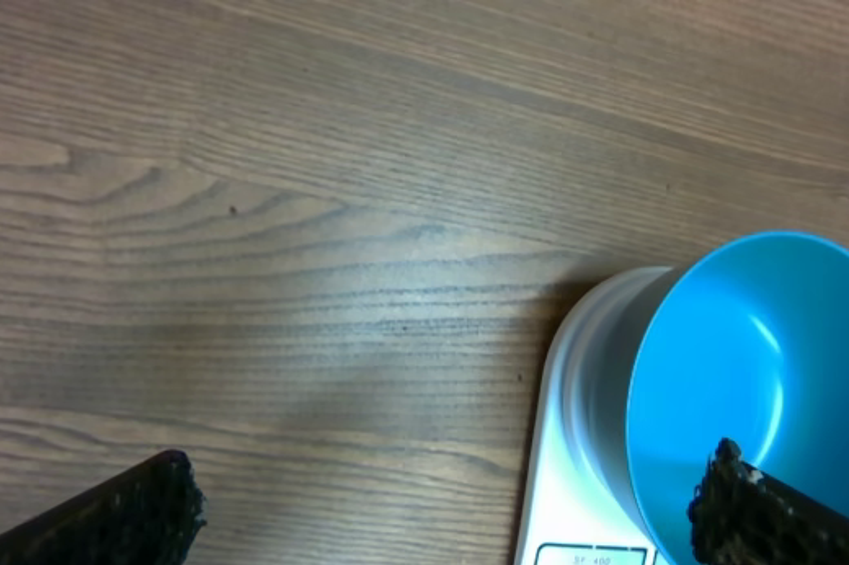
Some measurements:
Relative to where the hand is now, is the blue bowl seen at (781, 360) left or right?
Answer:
Right
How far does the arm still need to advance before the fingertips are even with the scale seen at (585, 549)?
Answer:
5.0 in
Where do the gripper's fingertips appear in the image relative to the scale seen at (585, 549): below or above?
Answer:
Above
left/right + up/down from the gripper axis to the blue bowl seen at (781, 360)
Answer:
7.1 in right, then 3.6 in down
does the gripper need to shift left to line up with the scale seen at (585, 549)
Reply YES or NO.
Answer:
NO
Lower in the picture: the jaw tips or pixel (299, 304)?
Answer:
The jaw tips
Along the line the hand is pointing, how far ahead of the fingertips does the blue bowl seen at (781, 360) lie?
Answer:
7.1 in
